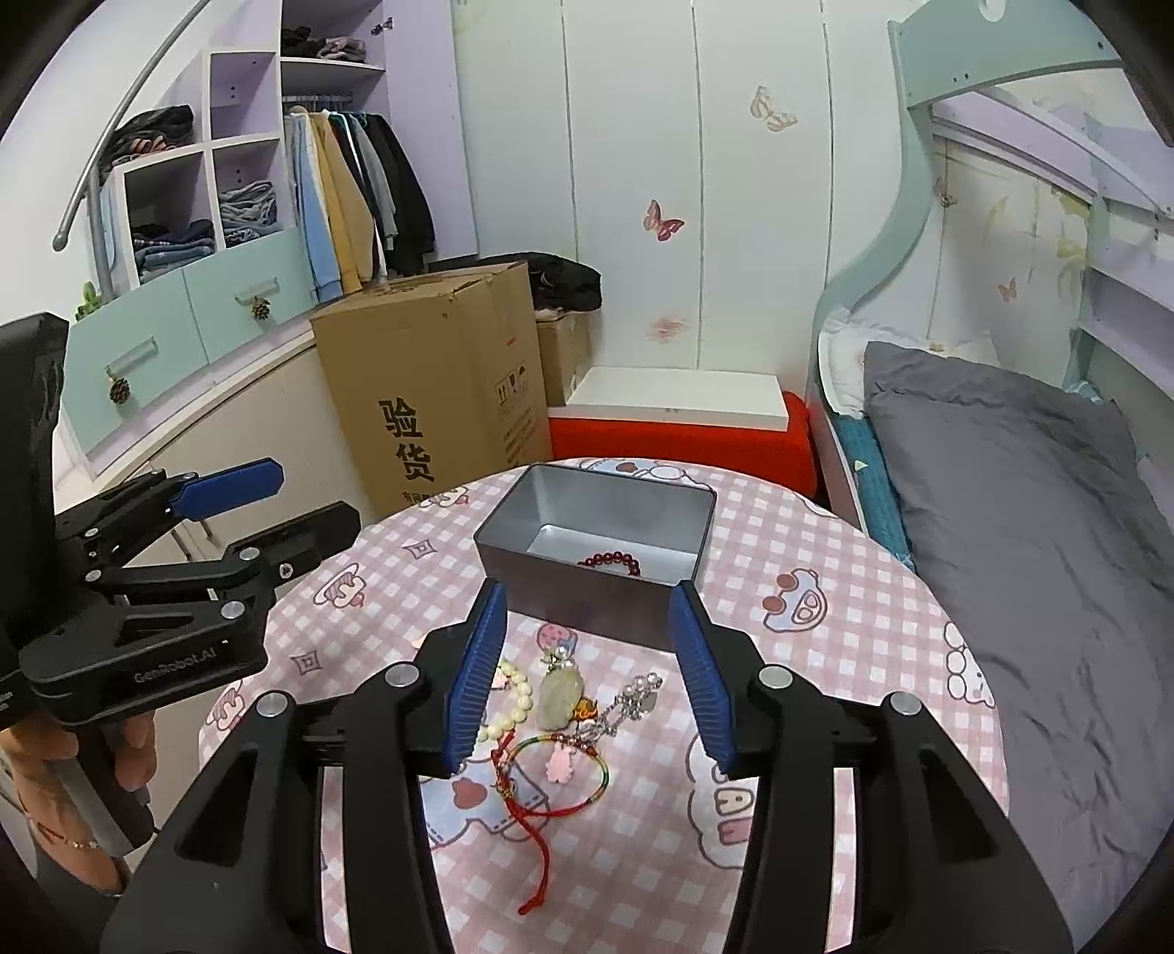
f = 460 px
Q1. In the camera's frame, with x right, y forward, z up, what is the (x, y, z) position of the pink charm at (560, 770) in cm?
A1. (-1.4, 21.2, -16.0)

